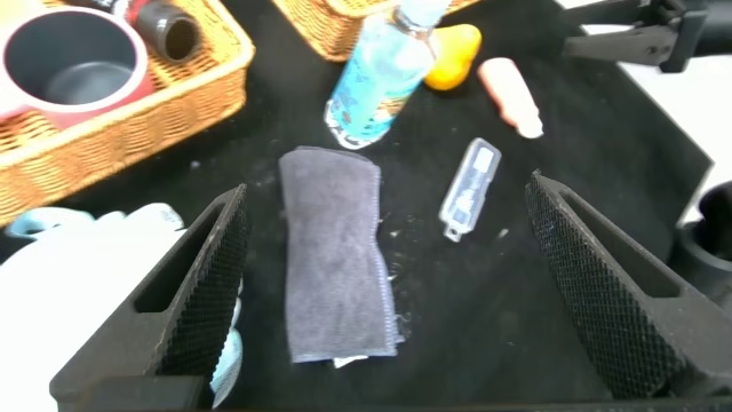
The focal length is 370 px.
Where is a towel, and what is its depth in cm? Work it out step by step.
Position in the image: (332, 263)
Edges: (320, 148), (346, 360)
Size in pixels = √((346 − 320)² + (360 − 148)²) = 214 px
True size ≈ 17.6 cm
Distance from the camera = focal length × true size ÷ size in pixels = 370 × 17.6 ÷ 214 = 30.4 cm
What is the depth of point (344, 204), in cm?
32.4
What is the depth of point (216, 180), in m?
0.326
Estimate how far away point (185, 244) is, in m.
0.090
